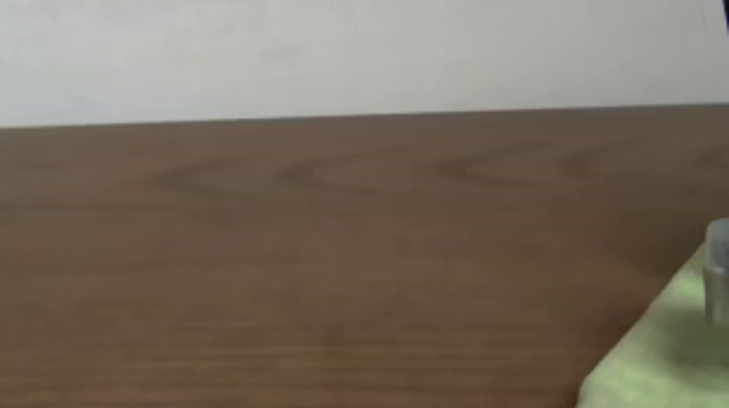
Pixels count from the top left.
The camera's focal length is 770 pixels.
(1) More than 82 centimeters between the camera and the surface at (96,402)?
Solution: Nope.
